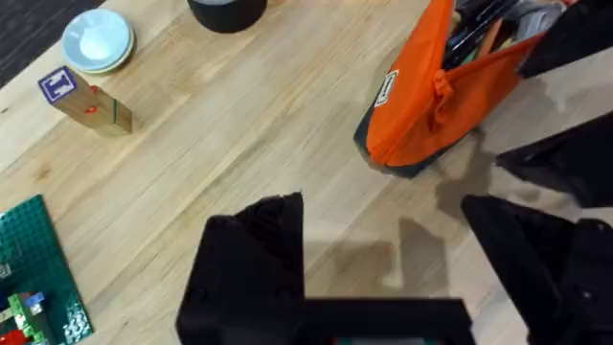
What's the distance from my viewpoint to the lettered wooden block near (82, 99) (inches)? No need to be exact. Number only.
13
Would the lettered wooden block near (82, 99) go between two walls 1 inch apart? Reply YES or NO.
NO.
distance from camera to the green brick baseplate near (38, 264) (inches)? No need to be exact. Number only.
14
